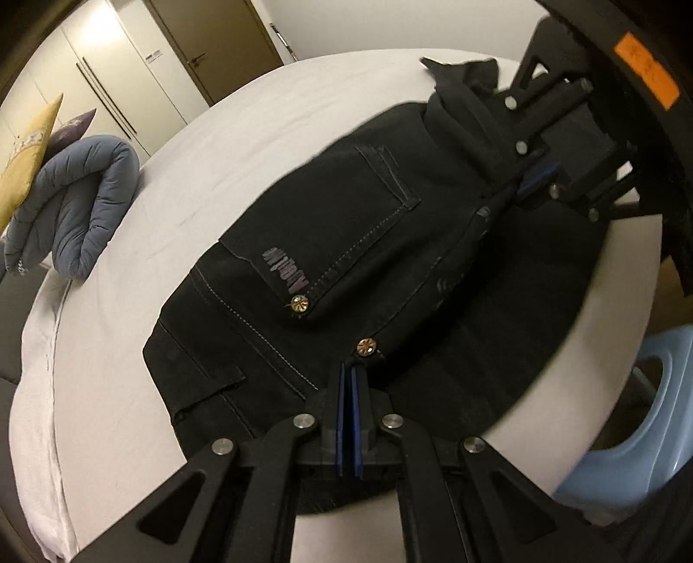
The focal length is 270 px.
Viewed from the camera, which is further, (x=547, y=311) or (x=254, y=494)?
(x=547, y=311)

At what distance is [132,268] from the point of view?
37.5 cm

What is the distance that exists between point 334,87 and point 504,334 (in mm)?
601

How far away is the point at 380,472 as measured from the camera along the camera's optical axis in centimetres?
6.3

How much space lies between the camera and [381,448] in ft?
0.224

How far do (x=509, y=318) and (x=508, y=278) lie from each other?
1.03 inches

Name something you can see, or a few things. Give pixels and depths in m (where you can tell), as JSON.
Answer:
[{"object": "white bed", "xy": [208, 143], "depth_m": 0.567}, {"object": "rolled grey-blue duvet", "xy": [82, 203]}, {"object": "pale blue plastic stool", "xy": [645, 427]}, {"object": "brown door", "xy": [216, 39]}, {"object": "yellow pillow", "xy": [26, 156]}]

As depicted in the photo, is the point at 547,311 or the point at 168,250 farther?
the point at 168,250

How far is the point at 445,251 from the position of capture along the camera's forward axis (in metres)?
0.139

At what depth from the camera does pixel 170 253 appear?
333 millimetres

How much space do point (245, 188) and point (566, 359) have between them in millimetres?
397

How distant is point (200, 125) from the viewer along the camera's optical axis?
802 mm

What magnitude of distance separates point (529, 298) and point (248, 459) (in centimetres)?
15.7

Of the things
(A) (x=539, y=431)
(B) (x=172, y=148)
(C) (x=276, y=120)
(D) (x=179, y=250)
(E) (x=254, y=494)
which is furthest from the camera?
(B) (x=172, y=148)

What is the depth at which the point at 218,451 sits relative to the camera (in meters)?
0.060

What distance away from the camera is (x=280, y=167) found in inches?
13.08

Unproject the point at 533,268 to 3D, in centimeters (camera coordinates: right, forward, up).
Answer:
(11.6, 13.6, 1.6)

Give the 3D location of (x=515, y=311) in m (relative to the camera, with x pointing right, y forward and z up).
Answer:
(0.096, 0.130, -0.010)
